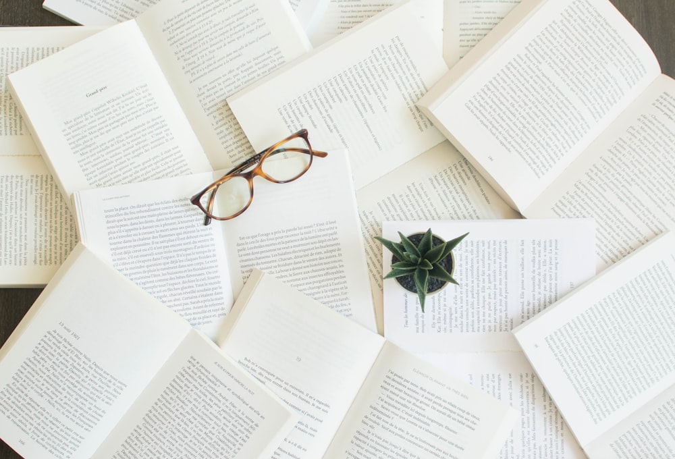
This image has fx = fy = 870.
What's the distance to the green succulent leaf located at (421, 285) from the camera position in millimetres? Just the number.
861
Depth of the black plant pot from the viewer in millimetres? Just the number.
893
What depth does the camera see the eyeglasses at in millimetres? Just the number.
905
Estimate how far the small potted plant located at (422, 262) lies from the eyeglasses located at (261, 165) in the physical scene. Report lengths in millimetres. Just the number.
196
